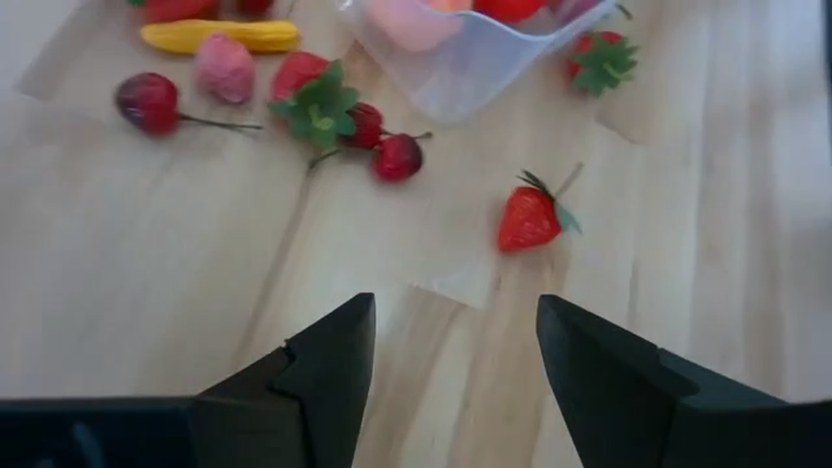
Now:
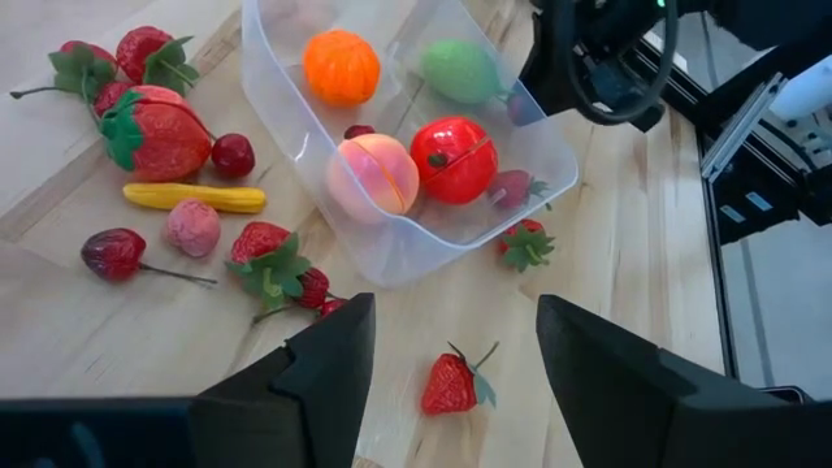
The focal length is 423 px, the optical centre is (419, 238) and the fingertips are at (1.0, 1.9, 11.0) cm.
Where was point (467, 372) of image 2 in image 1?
[547, 199]
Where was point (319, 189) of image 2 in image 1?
[356, 13]
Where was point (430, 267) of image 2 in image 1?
[496, 88]
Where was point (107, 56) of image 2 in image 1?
out of view
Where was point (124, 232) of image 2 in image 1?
[154, 76]
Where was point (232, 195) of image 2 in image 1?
[260, 29]
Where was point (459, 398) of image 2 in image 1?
[540, 228]
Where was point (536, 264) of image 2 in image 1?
[615, 85]
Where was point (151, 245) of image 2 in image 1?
[185, 93]
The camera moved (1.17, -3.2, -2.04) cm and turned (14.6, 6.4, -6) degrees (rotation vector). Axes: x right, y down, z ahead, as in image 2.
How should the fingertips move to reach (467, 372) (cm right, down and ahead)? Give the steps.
In image 1: (547, 199)
Lens distortion: small
With the camera's turn undone = (547, 199) rotated by (-14.6, -6.4, 6) degrees = (496, 318)
Parallax in y = 318 - 372 = -54 px
Pixels from centre = 318 - 238 = 80 px
Depth = (focal length * move down - pixels from centre * move ahead) / parallax = (423 * (-3.2) - 80 * (-2.04)) / (-54) = (-1353.6 - (-163.2)) / (-54) = -1190.4 / (-54) = 22.0 cm
Right of the camera = (x - centre x) * depth / focal length = (467 - 419) * 22.0 / 423 = 2.5 cm
Down from the camera = (y - centre y) * depth / focal length = (372 - 238) * 22.0 / 423 = 7.0 cm
From the fingertips = (right, down, depth) - fingertips = (2.5, 7.0, 22.0) - (1.0, 1.9, 11.0) = (1.5, 5.1, 11.0) cm
Would closing now pinch that exact spot? no
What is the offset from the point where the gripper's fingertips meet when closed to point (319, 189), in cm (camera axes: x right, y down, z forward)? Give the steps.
In image 1: (356, 13)
Lens distortion: small
With the camera's turn undone = (356, 13) rotated by (-14.6, -6.4, 6) degrees = (332, 127)
Parallax in y = 127 - 189 = -62 px
Pixels from centre = 127 - 238 = -111 px
Depth = (focal length * move down - pixels from centre * move ahead) / parallax = (423 * (-3.2) - (-111) * (-2.04)) / (-62) = (-1353.6 - 226.44) / (-62) = -1580.04 / (-62) = 25.5 cm
Right of the camera = (x - centre x) * depth / focal length = (319 - 419) * 25.5 / 423 = -6.0 cm
Down from the camera = (y - centre y) * depth / focal length = (189 - 238) * 25.5 / 423 = -3.0 cm
From the fingertips = (right, down, depth) - fingertips = (-6.0, -3.0, 25.5) - (1.0, 1.9, 11.0) = (-7.0, -4.9, 14.5) cm
Would closing now pinch that exact spot? no
